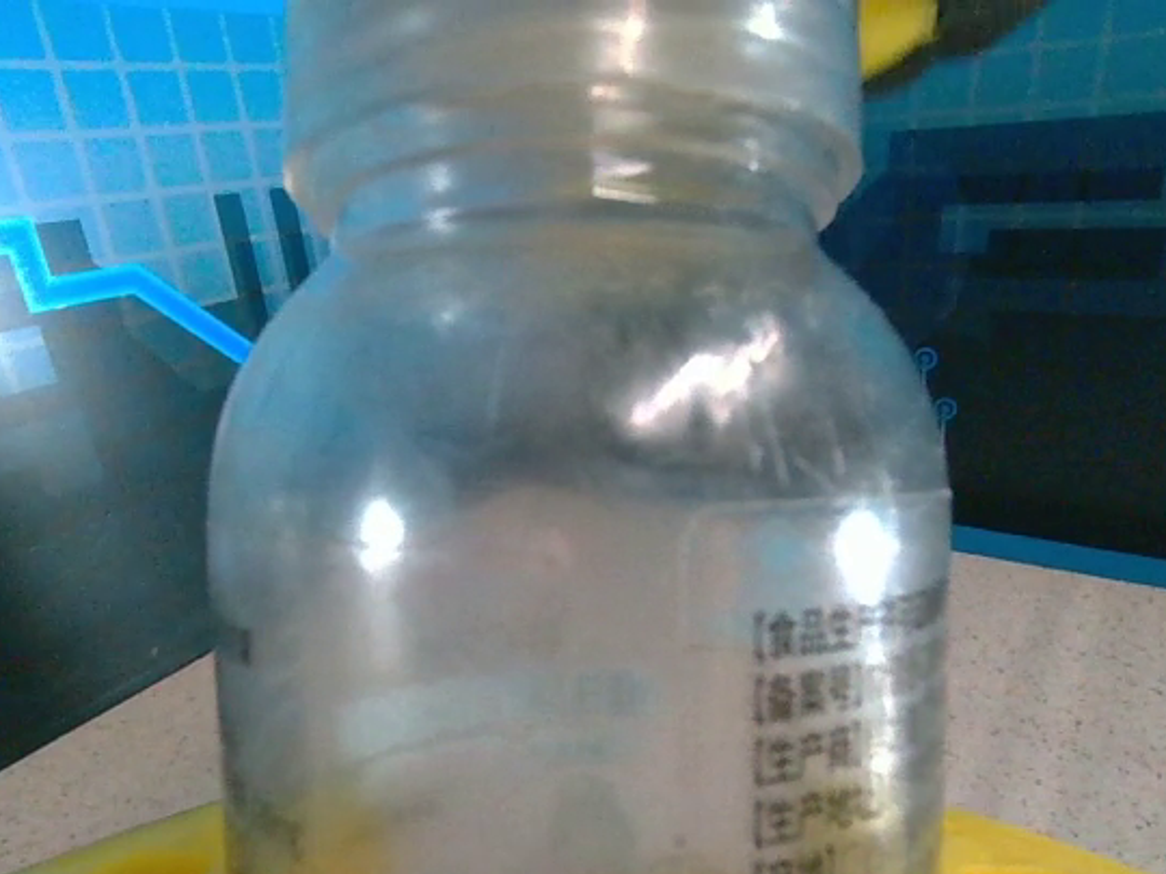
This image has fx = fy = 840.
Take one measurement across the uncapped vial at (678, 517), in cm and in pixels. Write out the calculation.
Real span ~ 5.1 cm
Opposite edges: (208, 517), (948, 517)
Span in pixels = 948 - 208 = 740 px
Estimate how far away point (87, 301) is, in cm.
49.0
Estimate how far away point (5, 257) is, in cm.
45.2
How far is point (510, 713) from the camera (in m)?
0.047
